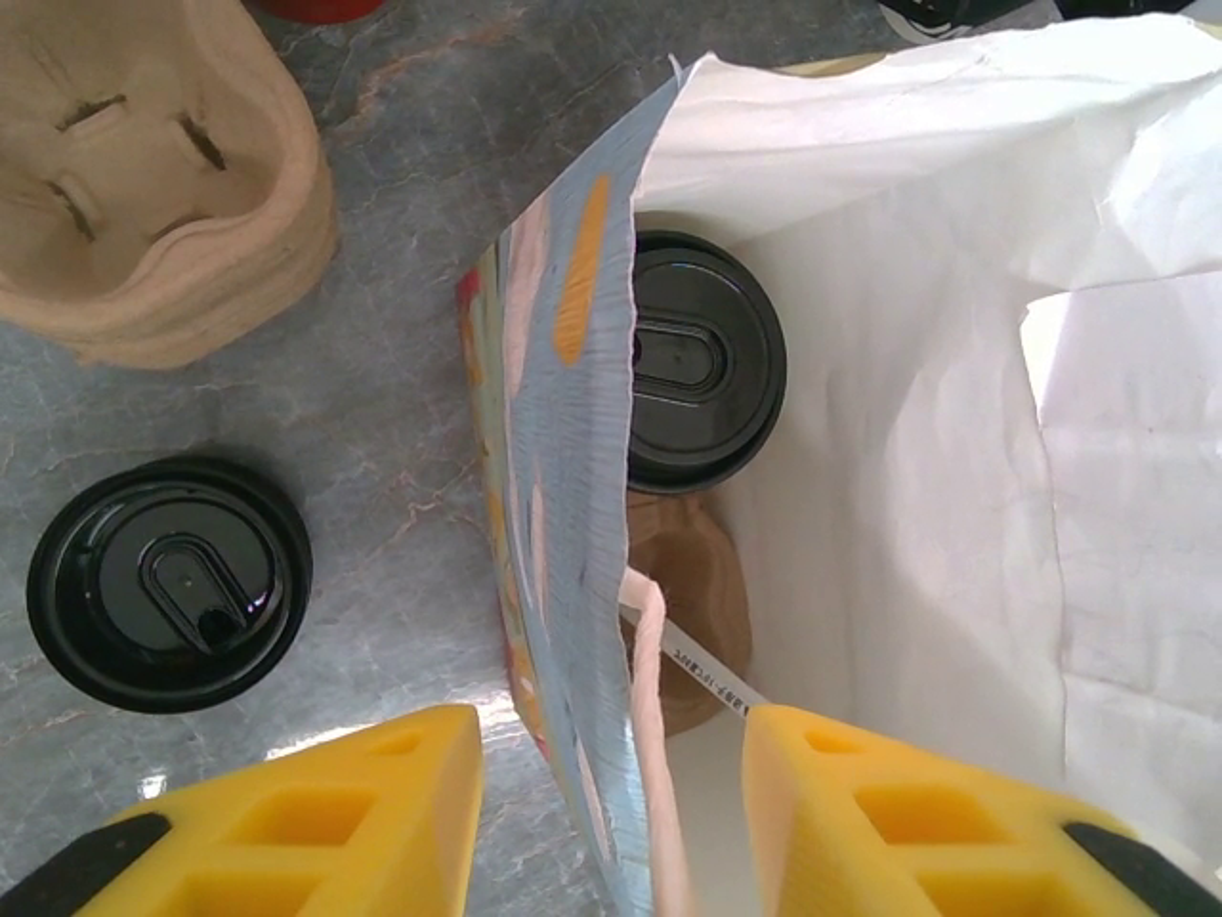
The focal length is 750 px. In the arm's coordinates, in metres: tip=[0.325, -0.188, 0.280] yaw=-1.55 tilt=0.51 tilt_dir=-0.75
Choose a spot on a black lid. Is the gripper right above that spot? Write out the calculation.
Black lid: pixel (167, 591)
Where the gripper would land: (404, 491)
Offset right in the image ≈ -0.092 m
Offset up in the image ≈ -0.027 m
Image right, in the arm's axes = (cos(yaw), sin(yaw)) = (cos(-1.55), sin(-1.55)) = (0.021, -1.000)
Image up, in the arm's axes = (-sin(yaw), cos(yaw)) = (1.000, 0.021)
Move = offset right × image right + offset up × image up = -0.092 × (0.021, -1.000) + (-0.027) × (1.000, 0.021) = (-0.029, 0.091) m
New position = tip + move = (0.325, -0.188) + (-0.029, 0.091) = (0.296, -0.097) m
Distance to move = √((-0.029)² + 0.091²) = 0.096 m
Lined up (within 0.02 m)? 0.096 ≥ 0.02, so no
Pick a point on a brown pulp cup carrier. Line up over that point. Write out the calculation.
Brown pulp cup carrier: pixel (167, 201)
Where the gripper would land: (404, 491)
Offset right in the image ≈ -0.077 m
Offset up in the image ≈ 0.108 m
Image right, in the arm's axes = (cos(yaw), sin(yaw)) = (cos(-1.55), sin(-1.55)) = (0.021, -1.000)
Image up, in the arm's axes = (-sin(yaw), cos(yaw)) = (1.000, 0.021)
Move = offset right × image right + offset up × image up = -0.077 × (0.021, -1.000) + 0.108 × (1.000, 0.021) = (0.106, 0.079) m
New position = tip + move = (0.325, -0.188) + (0.106, 0.079) = (0.431, -0.109) m
Distance to move = √(0.106² + 0.079²) = 0.132 m
Lined up before moving (within 0.02 m)? 0.132 ≥ 0.02, so no
